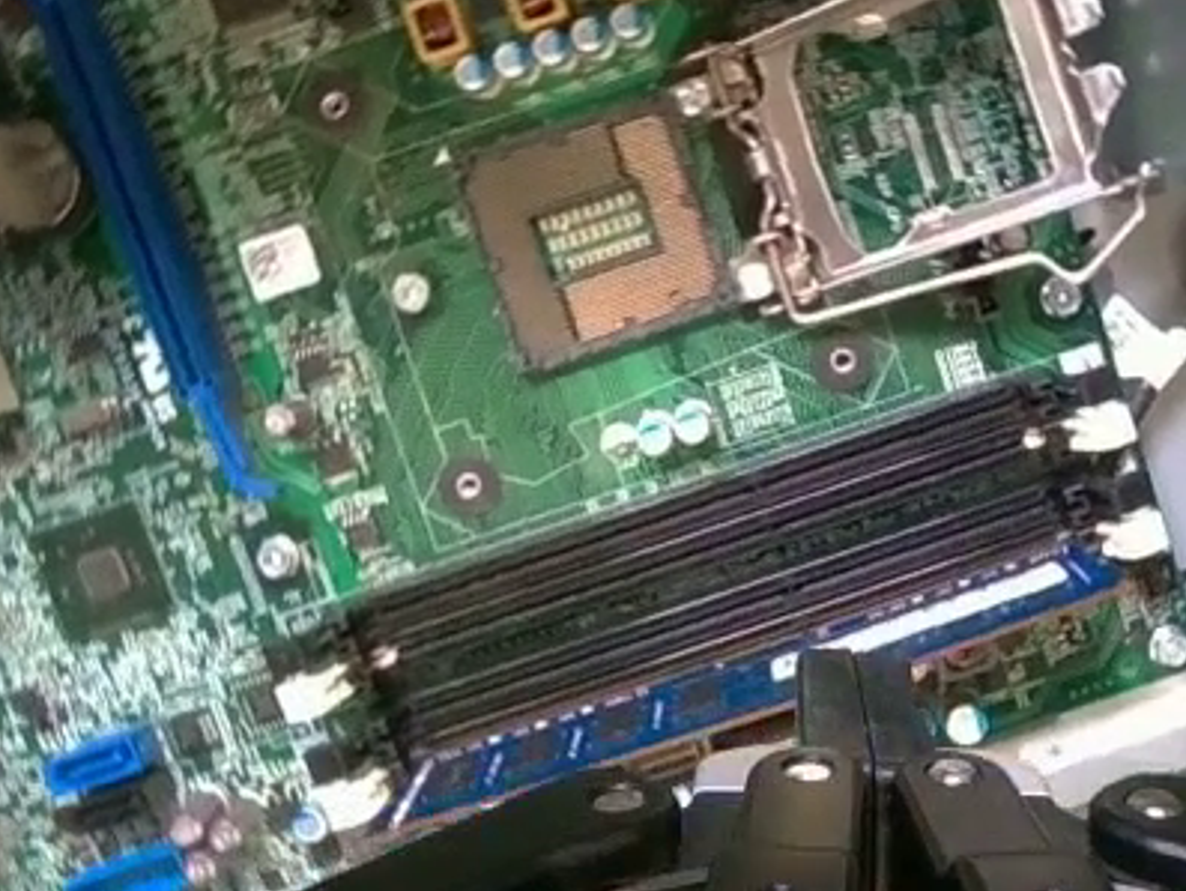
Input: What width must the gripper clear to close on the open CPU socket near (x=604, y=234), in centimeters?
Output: 4.0 cm
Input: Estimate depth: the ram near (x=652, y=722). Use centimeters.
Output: 20.4 cm
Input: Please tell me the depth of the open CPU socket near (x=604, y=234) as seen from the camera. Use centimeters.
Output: 22.1 cm
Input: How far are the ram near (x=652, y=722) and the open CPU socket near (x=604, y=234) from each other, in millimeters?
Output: 88 mm
